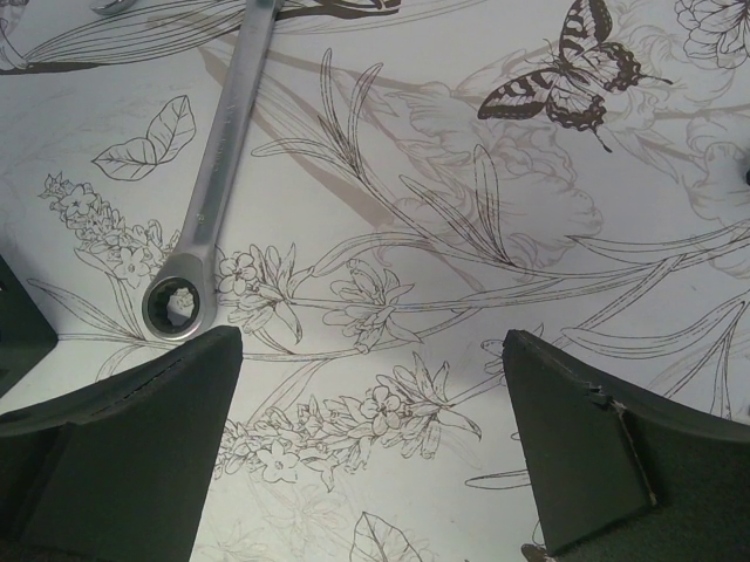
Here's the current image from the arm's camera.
### Should the TCP slide left or right to align with the silver ratchet wrench?
left

### How far forward of the tool tip is the silver ratchet wrench, along the tool axis? Report lengths in cm. Digits only.
11.8

